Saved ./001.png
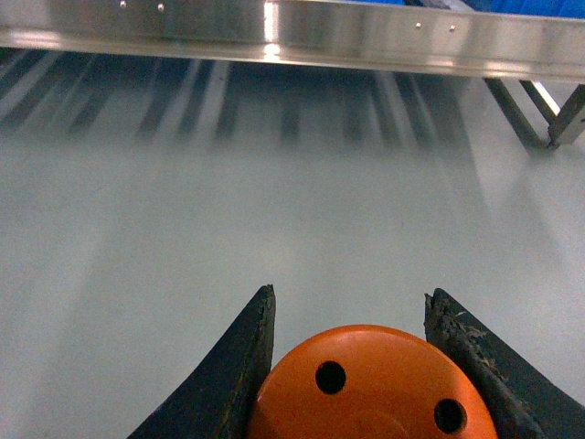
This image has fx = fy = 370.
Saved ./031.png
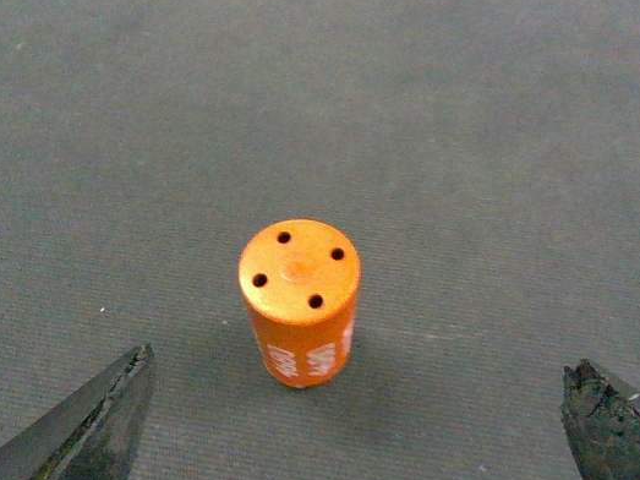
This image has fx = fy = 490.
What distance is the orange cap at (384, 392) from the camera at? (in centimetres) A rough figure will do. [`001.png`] 7 cm, roughly.
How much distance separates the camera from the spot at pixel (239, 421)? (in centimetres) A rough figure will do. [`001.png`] Close to 6 cm.
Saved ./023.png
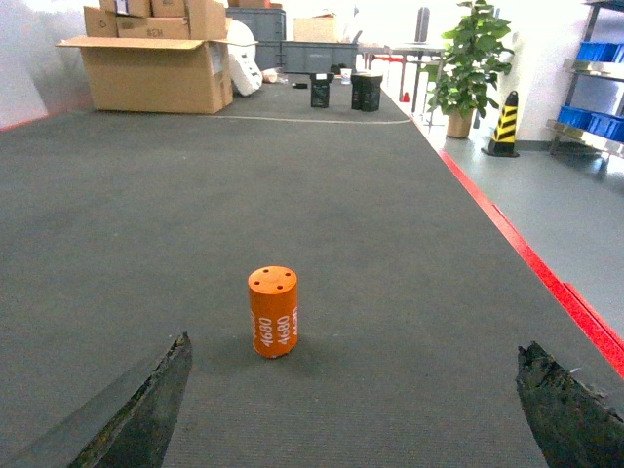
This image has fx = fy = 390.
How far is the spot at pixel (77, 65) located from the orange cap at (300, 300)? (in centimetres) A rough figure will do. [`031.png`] Just about 32 cm.
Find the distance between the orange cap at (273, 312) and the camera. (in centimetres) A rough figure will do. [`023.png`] 35 cm or so.
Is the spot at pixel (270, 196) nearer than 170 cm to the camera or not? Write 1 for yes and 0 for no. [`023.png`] 1
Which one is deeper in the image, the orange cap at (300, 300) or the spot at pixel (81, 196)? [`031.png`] Looks like the spot at pixel (81, 196).
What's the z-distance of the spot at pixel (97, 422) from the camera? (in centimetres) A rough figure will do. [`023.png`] The camera is 7 cm from the spot at pixel (97, 422).
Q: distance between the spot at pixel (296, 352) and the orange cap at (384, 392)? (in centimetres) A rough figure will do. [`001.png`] Best guess: 2 cm.
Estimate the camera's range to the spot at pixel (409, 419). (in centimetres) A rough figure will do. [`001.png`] 7 cm.
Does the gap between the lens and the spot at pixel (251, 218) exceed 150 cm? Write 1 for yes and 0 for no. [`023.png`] 0
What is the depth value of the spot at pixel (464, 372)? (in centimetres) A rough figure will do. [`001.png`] It's 8 cm away.
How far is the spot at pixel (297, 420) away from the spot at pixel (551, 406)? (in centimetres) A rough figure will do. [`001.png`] About 4 cm.
